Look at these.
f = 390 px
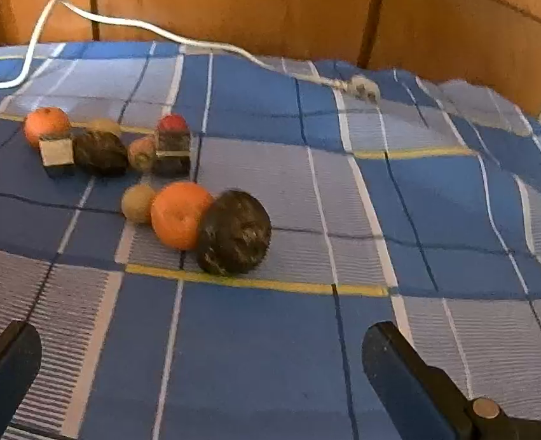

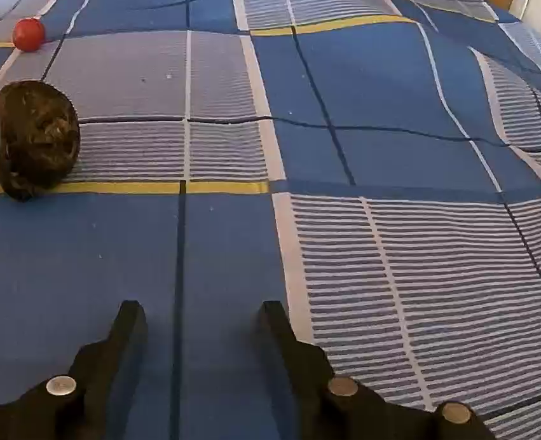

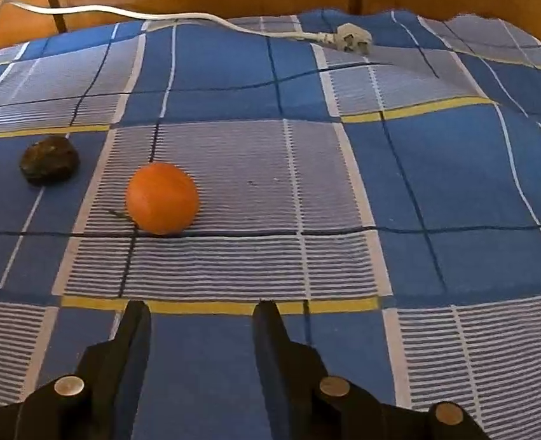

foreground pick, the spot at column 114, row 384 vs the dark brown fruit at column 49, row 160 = spot at column 114, row 384
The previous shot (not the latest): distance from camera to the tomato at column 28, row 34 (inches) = 8
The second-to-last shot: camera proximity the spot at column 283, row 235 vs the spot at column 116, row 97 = spot at column 283, row 235
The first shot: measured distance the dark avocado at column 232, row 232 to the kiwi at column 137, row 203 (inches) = 3
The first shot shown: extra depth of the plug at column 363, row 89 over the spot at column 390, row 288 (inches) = 7
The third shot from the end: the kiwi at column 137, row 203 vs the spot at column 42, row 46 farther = spot at column 42, row 46
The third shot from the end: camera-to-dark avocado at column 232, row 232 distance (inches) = 8
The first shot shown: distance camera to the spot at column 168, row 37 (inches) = 17
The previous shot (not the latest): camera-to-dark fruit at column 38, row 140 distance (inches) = 5
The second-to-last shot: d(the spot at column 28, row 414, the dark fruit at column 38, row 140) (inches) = 4
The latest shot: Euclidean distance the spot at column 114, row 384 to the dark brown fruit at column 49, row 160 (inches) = 8
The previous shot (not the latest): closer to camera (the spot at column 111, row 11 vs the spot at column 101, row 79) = spot at column 101, row 79
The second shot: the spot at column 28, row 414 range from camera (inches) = 2
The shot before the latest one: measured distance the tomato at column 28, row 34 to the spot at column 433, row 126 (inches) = 11
